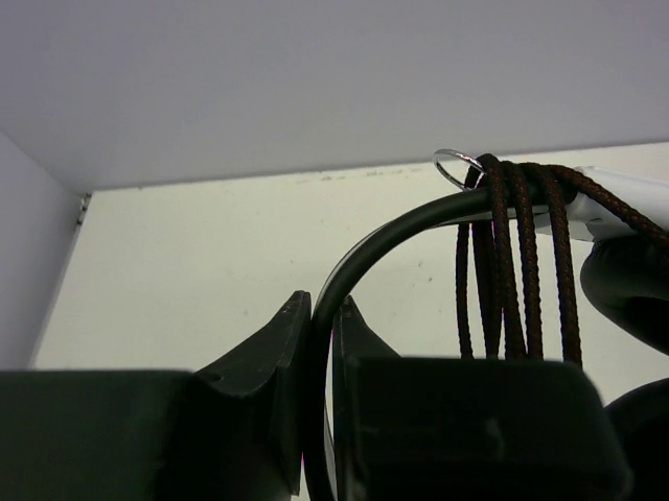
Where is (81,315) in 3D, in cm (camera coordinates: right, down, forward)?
(-38.4, 9.0, 60.5)

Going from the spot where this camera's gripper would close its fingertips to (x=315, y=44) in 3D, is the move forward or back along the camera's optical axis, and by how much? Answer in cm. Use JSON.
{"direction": "forward", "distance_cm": 33.1}

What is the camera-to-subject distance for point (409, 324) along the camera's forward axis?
537 mm

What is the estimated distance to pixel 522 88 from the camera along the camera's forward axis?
53.5 centimetres

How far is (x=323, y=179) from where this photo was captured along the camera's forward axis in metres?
0.669

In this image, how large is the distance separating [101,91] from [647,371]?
0.772 metres

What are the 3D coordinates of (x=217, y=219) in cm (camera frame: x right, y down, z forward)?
(-19.2, -5.8, 65.6)

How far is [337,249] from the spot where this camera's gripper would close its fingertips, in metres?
0.454

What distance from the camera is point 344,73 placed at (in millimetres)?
517

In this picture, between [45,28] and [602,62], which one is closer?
[45,28]

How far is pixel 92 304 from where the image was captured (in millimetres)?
611

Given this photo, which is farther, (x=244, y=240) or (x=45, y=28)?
(x=244, y=240)

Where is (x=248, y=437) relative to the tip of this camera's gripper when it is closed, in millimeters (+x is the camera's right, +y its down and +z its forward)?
(-6, 8, -95)

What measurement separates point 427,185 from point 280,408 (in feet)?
1.965

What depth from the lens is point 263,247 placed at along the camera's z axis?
2.037ft

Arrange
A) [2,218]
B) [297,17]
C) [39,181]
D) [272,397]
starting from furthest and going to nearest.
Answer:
[39,181] → [2,218] → [297,17] → [272,397]

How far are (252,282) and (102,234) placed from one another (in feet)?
0.937

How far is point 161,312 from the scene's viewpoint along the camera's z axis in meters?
0.591

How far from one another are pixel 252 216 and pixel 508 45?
424 mm

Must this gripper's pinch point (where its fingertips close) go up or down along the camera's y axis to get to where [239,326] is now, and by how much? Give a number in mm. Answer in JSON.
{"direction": "down", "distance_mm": 81}

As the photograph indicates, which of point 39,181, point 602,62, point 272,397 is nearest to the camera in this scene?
point 272,397

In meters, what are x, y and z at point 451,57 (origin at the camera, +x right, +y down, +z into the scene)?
(0.139, -0.243, 0.496)

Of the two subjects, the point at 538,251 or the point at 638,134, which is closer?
the point at 538,251

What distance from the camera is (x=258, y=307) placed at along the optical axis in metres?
0.575

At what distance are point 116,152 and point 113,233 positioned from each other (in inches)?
5.15

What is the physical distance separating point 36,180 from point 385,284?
0.586 m

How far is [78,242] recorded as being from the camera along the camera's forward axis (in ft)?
2.199
